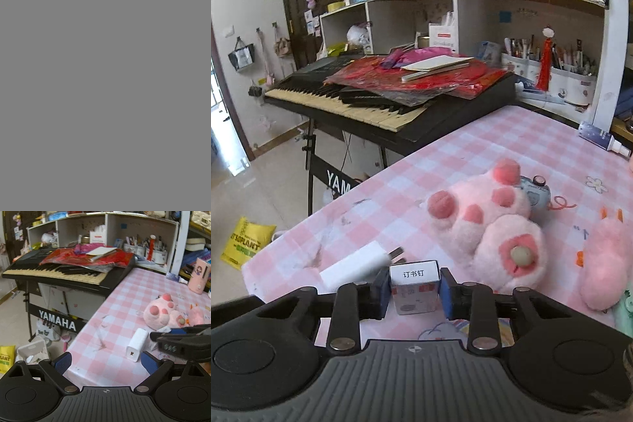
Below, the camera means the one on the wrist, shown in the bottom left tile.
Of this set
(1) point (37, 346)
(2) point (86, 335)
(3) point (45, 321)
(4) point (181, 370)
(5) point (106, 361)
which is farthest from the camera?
(3) point (45, 321)

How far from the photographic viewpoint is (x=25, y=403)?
38mm

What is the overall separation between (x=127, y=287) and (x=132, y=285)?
0.038 meters

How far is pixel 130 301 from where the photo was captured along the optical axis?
373 mm

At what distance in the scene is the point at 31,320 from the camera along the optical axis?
1278mm

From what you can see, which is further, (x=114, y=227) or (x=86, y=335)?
(x=114, y=227)

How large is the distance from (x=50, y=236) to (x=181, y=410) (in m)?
1.204

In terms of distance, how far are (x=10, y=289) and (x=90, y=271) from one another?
7.212 ft

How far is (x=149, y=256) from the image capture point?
541 mm

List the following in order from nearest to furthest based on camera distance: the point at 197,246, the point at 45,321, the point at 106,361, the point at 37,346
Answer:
1. the point at 106,361
2. the point at 197,246
3. the point at 37,346
4. the point at 45,321

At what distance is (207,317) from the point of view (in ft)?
1.091

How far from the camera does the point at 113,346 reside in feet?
0.834

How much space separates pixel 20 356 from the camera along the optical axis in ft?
2.806

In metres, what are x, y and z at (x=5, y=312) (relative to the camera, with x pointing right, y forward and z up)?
(-1.585, 1.471, 0.093)

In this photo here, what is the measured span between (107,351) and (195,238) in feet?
2.251

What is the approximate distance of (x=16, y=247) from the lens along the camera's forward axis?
1.280 metres

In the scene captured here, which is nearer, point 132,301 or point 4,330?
point 132,301

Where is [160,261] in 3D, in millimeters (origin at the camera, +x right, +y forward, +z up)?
(349, 670, 356)

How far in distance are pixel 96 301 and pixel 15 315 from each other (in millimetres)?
1299

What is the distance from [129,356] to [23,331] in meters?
1.411

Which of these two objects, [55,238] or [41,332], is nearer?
[55,238]

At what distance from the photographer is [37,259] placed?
652 mm

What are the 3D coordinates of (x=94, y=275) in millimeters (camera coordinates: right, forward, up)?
(-42, 469, 164)
